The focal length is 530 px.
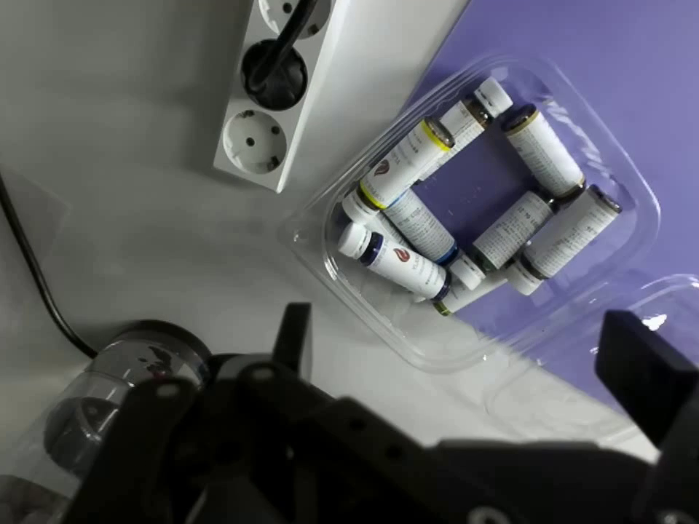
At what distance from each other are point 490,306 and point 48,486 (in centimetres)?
31.2

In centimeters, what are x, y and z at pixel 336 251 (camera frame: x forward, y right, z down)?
(39.6, -1.0, -0.8)

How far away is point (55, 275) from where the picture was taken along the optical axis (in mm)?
443

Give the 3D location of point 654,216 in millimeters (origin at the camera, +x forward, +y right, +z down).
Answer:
(355, 204, -30)

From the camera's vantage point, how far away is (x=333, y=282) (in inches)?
16.03

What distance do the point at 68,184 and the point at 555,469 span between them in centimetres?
41.0

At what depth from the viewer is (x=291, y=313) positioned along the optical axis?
145mm

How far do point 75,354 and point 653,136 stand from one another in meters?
0.48

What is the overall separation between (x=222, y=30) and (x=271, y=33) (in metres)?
0.06

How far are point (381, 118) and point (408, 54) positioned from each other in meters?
0.04

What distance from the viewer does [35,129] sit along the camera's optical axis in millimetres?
391

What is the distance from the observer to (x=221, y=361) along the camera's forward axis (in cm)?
44.4

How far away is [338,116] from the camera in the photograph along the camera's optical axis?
1.164 feet

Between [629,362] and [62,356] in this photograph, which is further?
[62,356]

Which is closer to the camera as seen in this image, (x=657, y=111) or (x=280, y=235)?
(x=657, y=111)

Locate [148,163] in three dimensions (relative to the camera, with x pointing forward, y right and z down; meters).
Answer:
(0.388, -0.145, -0.071)

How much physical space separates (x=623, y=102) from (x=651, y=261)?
114 mm

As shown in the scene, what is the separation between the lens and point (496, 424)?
450 mm

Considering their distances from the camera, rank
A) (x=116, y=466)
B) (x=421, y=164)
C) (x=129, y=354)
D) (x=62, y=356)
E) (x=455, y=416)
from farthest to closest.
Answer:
1. (x=62, y=356)
2. (x=455, y=416)
3. (x=129, y=354)
4. (x=421, y=164)
5. (x=116, y=466)

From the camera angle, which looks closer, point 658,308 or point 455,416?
point 658,308

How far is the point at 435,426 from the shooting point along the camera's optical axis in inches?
18.03

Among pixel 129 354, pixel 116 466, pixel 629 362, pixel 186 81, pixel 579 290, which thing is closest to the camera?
pixel 116 466

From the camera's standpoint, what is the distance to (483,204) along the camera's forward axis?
14.34 inches
